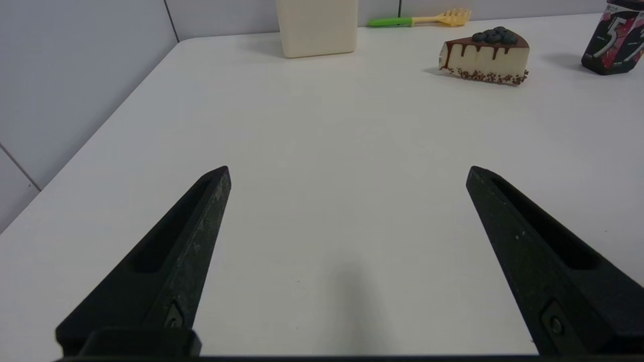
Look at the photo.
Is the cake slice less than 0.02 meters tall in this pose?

no

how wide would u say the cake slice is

Around 0.056 meters, I'd say.

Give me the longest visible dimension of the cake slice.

Looks like 0.092 meters.

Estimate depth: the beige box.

It's roughly 0.446 meters from the lens.

